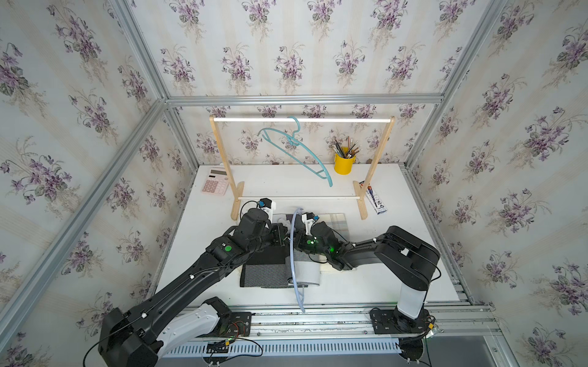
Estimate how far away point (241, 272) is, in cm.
84.2
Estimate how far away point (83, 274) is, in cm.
61.4
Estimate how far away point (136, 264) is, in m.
0.812
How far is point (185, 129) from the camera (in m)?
1.090
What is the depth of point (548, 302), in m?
0.609
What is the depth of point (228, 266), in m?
0.517
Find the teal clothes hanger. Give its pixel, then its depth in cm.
(318, 173), 81.9 cm
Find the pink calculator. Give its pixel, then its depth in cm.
(216, 182), 112.9 cm
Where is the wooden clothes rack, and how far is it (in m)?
(359, 191), 1.104 m
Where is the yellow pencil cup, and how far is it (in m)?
(343, 166), 1.167 m
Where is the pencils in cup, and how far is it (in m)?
(352, 149), 1.141 m
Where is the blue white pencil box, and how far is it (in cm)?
(379, 207), 104.5 cm
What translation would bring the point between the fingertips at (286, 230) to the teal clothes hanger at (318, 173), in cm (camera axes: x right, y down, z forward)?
11.3, -19.7, 5.5
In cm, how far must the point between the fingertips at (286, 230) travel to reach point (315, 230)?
10.4
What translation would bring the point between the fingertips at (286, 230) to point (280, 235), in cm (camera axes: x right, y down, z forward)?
-1.6, -0.9, -10.8
